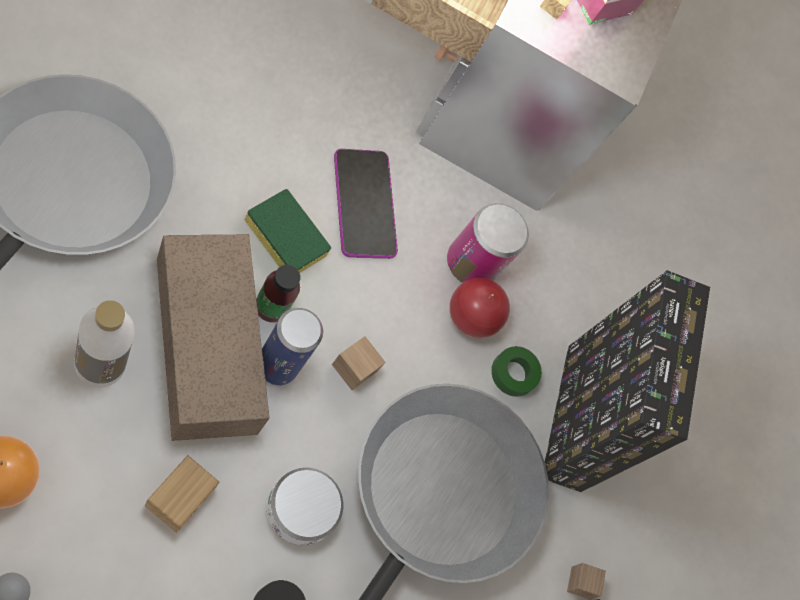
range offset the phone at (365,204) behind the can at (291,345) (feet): 0.8
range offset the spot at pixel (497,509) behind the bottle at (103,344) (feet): 0.7
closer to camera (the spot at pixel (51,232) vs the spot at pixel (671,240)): spot at pixel (51,232)
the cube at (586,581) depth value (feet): 4.6
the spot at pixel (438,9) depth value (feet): 4.5
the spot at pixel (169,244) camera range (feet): 4.5
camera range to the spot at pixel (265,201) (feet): 4.8
